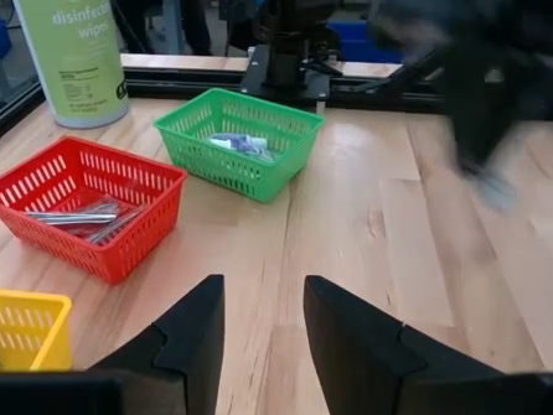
### Image-space vertical direction needed to move the yellow bin at (19, 321) onto the red slotted bin at (79, 171): up or down?
up

### Looking at the yellow bin at (19, 321), would the red slotted bin at (79, 171) have to come closer to the camera or go farther from it to end up there?
closer

### With the gripper camera view in mind, would the red slotted bin at (79, 171) be narrower than 200 millimetres? Reply YES or NO.
YES

